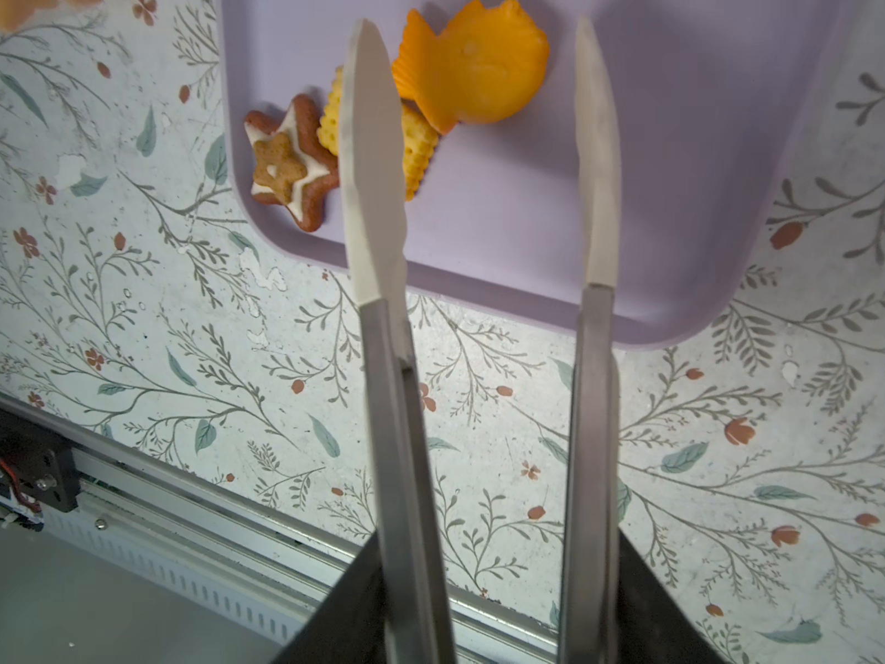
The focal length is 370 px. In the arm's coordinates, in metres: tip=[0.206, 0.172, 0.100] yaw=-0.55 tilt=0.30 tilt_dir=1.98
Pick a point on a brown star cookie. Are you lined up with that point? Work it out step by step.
Brown star cookie: pixel (288, 162)
Going straight down, the gripper lands at: (548, 380)
Offset right in the picture ≈ -0.112 m
Offset up in the picture ≈ 0.092 m
Picture right, in the arm's axes = (cos(yaw), sin(yaw)) = (cos(-0.55), sin(-0.55)) = (0.853, -0.523)
Picture up, in the arm's axes = (-sin(yaw), cos(yaw)) = (0.523, 0.853)
Move = offset right · picture right + offset up · picture up = -0.112 · (0.853, -0.523) + 0.092 · (0.523, 0.853) = (-0.047, 0.137) m
Target = tip + move = (0.206, 0.172) + (-0.047, 0.137) = (0.159, 0.309) m
Distance to move = √((-0.047)² + 0.137²) = 0.145 m
Lined up (within 0.02 m)? 0.145 ≥ 0.02, so no
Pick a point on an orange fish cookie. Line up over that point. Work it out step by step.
Orange fish cookie: pixel (476, 74)
Going straight down, the gripper lands at: (548, 380)
Offset right in the picture ≈ -0.026 m
Offset up in the picture ≈ 0.118 m
Picture right, in the arm's axes = (cos(yaw), sin(yaw)) = (cos(-0.55), sin(-0.55)) = (0.853, -0.523)
Picture up, in the arm's axes = (-sin(yaw), cos(yaw)) = (0.523, 0.853)
Move = offset right · picture right + offset up · picture up = -0.026 · (0.853, -0.523) + 0.118 · (0.523, 0.853) = (0.040, 0.114) m
Target = tip + move = (0.206, 0.172) + (0.040, 0.114) = (0.246, 0.286) m
Distance to move = √(0.040² + 0.114²) = 0.121 m
Lined up already (within 0.02 m)? 0.121 ≥ 0.02, so no
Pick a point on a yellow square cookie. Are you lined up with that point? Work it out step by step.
Yellow square cookie: pixel (417, 148)
Going straight down, the gripper lands at: (548, 380)
Offset right in the picture ≈ -0.054 m
Offset up in the picture ≈ 0.097 m
Picture right, in the arm's axes = (cos(yaw), sin(yaw)) = (cos(-0.55), sin(-0.55)) = (0.853, -0.523)
Picture up, in the arm's axes = (-sin(yaw), cos(yaw)) = (0.523, 0.853)
Move = offset right · picture right + offset up · picture up = -0.054 · (0.853, -0.523) + 0.097 · (0.523, 0.853) = (0.005, 0.111) m
Target = tip + move = (0.206, 0.172) + (0.005, 0.111) = (0.211, 0.283) m
Distance to move = √(0.005² + 0.111²) = 0.111 m
Lined up (within 0.02 m)? 0.111 ≥ 0.02, so no
